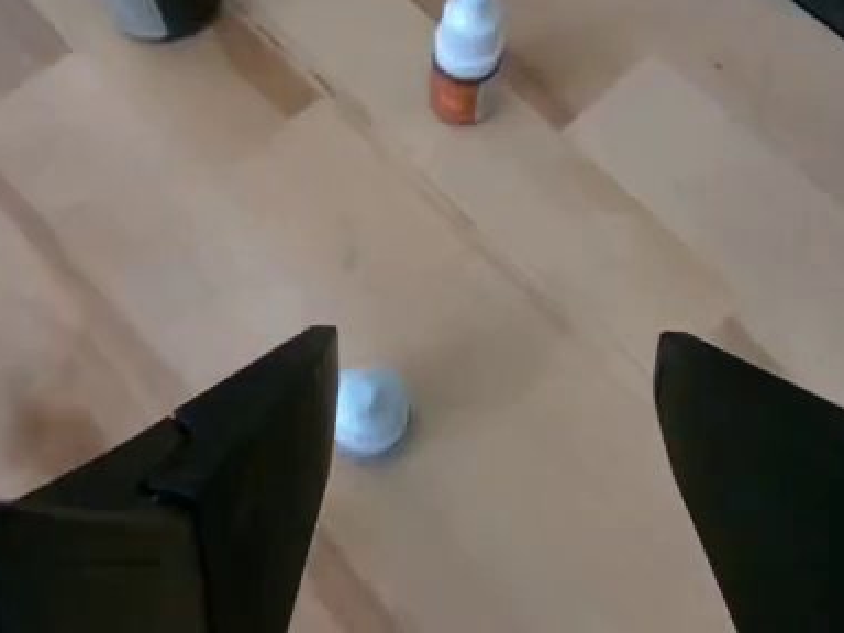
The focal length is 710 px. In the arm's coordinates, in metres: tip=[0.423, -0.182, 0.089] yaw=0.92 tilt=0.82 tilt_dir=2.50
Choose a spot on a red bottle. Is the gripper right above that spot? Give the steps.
Red bottle: at (464, 56)
Going straight down, the gripper lands at: (493, 454)
Gap right in the image ≈ -0.006 m
Gap up in the image ≈ 0.091 m
Image right, in the arm's axes = (cos(yaw), sin(yaw)) = (cos(0.92), sin(0.92)) = (0.606, 0.796)
Image up, in the arm's axes = (-sin(yaw), cos(yaw)) = (-0.796, 0.606)
Move = gap right · image right + gap up · image up = -0.006 · (0.606, 0.796) + 0.091 · (-0.796, 0.606) = (-0.076, 0.050) m
Goal = tip + move = (0.423, -0.182) + (-0.076, 0.050) = (0.347, -0.132) m
Length of the move = √((-0.076)² + 0.050²) = 0.091 m
Lined up (within 0.02 m)? 0.091 ≥ 0.02, so no
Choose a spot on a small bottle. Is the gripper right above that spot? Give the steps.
Small bottle: at (372, 412)
Going straight down, the gripper lands at: (493, 454)
Gap right in the image ≈ -0.025 m
Gap up in the image ≈ 0.000 m
Image right, in the arm's axes = (cos(yaw), sin(yaw)) = (cos(0.92), sin(0.92)) = (0.606, 0.796)
Image up, in the arm's axes = (-sin(yaw), cos(yaw)) = (-0.796, 0.606)
Move = gap right · image right + gap up · image up = -0.025 · (0.606, 0.796) + 0.000 · (-0.796, 0.606) = (-0.015, -0.020) m
Goal = tip + move = (0.423, -0.182) + (-0.015, -0.020) = (0.408, -0.202) m
Length of the move = √((-0.015)² + (-0.020)²) = 0.025 m
Lined up (within 0.02 m)? 0.025 ≥ 0.02, so no
